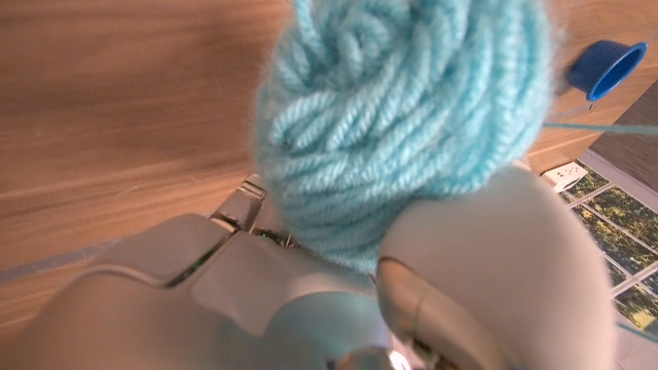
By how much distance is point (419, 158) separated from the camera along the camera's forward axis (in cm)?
6.0

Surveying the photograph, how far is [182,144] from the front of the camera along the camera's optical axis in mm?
219

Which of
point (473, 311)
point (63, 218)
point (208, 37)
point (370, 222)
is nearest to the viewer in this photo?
point (473, 311)

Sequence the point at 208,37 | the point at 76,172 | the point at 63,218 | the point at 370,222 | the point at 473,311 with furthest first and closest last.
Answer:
the point at 63,218
the point at 76,172
the point at 208,37
the point at 370,222
the point at 473,311

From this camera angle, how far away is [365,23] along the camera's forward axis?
2.40 inches

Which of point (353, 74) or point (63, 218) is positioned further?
point (63, 218)

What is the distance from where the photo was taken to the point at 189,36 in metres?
0.170

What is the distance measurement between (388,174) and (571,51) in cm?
49.4

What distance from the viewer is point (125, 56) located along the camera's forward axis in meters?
0.163

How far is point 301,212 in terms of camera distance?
71mm

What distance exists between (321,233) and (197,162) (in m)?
0.220

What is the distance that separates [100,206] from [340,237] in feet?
0.931

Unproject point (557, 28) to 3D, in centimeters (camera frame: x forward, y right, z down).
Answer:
(30.5, 30.0, -20.4)

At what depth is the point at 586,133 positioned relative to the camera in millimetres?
598

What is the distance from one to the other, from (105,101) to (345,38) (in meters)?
0.213

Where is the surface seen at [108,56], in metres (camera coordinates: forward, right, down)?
(0.160, -0.158, -0.089)

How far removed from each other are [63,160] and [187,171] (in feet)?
0.288

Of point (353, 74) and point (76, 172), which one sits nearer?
point (353, 74)

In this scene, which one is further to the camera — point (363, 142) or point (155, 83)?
point (155, 83)

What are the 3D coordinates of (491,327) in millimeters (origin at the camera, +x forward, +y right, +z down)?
(42, 29, 23)

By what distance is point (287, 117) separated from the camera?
0.067 meters

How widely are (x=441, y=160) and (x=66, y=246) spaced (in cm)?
36.8

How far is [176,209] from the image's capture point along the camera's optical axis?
26.5cm
